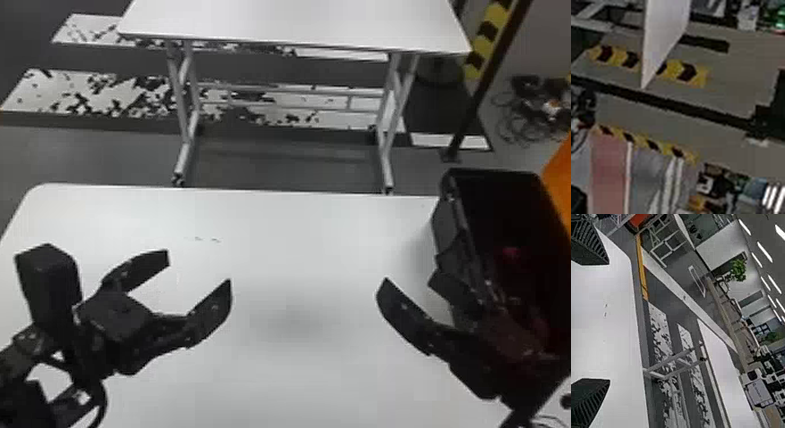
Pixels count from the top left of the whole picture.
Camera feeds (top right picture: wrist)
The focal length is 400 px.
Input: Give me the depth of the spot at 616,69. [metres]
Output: Around 2.645 metres.
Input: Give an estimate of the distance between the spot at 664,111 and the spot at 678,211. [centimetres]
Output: Estimated: 702.8 centimetres.
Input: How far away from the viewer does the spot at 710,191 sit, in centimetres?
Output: It's roughly 1183.6 centimetres from the lens.
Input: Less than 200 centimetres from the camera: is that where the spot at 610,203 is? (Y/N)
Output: N
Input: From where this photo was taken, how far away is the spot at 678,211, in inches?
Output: The depth is 370.5 inches.
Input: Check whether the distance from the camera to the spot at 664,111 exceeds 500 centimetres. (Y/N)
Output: N
